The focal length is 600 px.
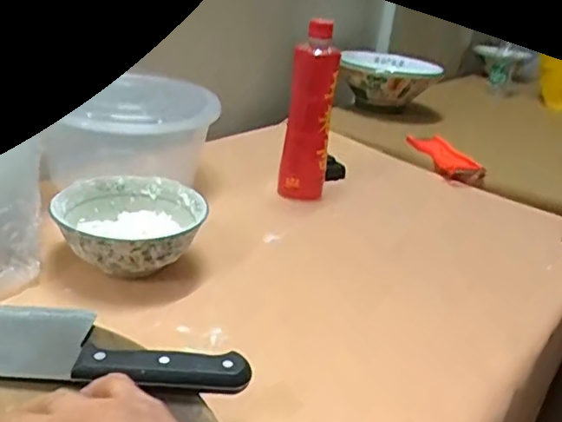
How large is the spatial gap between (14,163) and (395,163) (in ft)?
1.76

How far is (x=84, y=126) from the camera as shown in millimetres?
721

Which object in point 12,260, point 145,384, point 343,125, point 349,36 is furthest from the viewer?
point 349,36

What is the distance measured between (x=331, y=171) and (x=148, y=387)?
0.58 meters

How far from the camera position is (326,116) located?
764 mm

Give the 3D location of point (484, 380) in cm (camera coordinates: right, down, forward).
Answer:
(18.2, 15.1, 53.6)

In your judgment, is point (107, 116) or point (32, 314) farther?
point (107, 116)

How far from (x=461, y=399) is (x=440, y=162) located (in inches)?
20.40

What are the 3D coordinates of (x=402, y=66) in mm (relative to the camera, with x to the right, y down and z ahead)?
(261, -309, 1285)

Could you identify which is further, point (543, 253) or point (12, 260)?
point (543, 253)

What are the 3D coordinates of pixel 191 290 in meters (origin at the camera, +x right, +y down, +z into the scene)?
(-0.086, 0.076, 0.575)

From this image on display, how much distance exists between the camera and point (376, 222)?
70.6 centimetres

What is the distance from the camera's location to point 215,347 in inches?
19.71

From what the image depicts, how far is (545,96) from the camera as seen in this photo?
1707 mm

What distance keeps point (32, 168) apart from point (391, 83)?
31.05 inches

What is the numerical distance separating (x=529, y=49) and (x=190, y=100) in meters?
1.13

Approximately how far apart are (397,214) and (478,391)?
253 mm

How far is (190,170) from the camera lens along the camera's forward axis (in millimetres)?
818

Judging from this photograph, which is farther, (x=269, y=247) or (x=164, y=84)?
(x=164, y=84)

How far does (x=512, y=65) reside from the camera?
1.52 metres

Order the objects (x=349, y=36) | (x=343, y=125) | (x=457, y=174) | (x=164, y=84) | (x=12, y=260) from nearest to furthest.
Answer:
(x=12, y=260), (x=164, y=84), (x=457, y=174), (x=343, y=125), (x=349, y=36)

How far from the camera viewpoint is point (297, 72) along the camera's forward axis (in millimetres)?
766

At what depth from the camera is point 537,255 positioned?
0.78m
